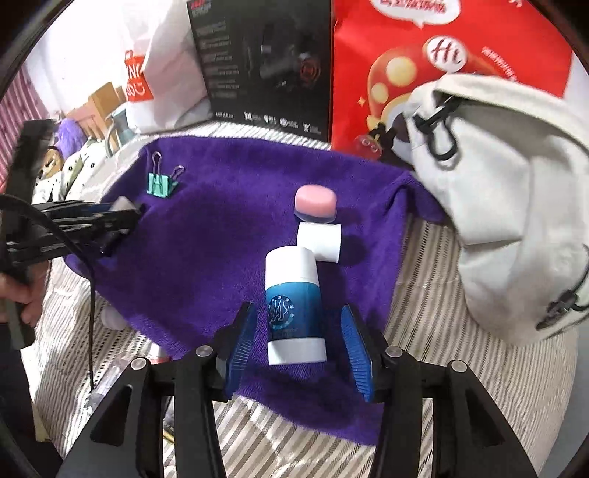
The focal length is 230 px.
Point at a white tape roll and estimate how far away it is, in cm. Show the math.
Position in the image: (320, 242)
Edge pixels: (296, 241), (340, 243)
Size in the image = sqrt((340 - 296)^2 + (243 - 241)^2) = 44 px
Real size ≈ 3.1 cm
Depth = focal length * real size / size in the image = 230 * 3.1 / 44 = 16.2 cm
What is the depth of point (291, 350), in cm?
11.7
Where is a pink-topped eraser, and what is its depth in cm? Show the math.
Position in the image: (316, 202)
Edge pixels: (294, 203), (336, 204)
Size in the image = sqrt((336 - 294)^2 + (204 - 203)^2) = 42 px
Real size ≈ 3.4 cm
Depth = focal length * real size / size in the image = 230 * 3.4 / 42 = 18.6 cm
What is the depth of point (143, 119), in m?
0.289
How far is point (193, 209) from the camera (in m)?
0.220
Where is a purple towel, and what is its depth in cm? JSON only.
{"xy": [221, 228], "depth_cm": 20.5}
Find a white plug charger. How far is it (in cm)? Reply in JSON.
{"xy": [123, 203], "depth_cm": 18.1}
